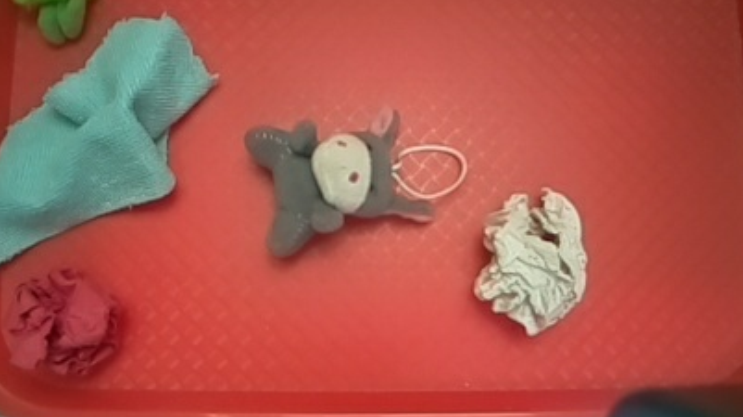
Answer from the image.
The grey plush toy has a depth from the camera of 255 millimeters.
The direct distance between the red paper located at (62,325) and the white paper wad located at (536,262) works out to 209 millimeters.
A straight line from the grey plush toy located at (330,178) to the light blue cloth located at (84,145) would be 111 millimeters long.
The estimate for the length of the white paper wad is 64 millimeters.
